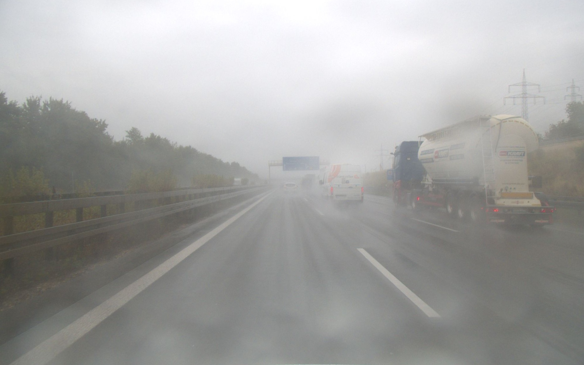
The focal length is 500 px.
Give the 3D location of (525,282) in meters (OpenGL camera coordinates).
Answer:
(6.82, -2.79, -14.64)

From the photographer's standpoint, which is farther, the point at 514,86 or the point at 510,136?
the point at 514,86

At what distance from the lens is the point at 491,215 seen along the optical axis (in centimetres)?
1613

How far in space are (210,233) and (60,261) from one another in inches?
248

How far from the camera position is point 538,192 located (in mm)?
16124

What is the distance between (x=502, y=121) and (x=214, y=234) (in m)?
10.0

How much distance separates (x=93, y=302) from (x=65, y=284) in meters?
1.83

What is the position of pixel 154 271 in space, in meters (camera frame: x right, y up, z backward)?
(-2.32, -1.42, -8.48)

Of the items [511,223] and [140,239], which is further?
[511,223]

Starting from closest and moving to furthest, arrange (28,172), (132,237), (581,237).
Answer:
(132,237)
(28,172)
(581,237)

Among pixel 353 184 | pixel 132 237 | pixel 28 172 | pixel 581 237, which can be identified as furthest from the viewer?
pixel 353 184

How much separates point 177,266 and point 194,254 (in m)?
1.44

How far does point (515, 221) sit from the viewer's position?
627 inches

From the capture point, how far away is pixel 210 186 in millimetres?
28116

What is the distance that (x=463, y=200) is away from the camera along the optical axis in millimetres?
16856

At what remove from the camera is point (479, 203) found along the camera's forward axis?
1647cm

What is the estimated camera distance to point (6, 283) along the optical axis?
7.54 metres

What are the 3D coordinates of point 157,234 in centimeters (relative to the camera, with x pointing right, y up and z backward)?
(-373, -137, -1396)

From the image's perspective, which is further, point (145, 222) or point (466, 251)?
point (466, 251)

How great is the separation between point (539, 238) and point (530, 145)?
2859 millimetres

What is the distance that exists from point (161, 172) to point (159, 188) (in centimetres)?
141

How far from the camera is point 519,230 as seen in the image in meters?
14.8

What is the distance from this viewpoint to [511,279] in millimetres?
16024
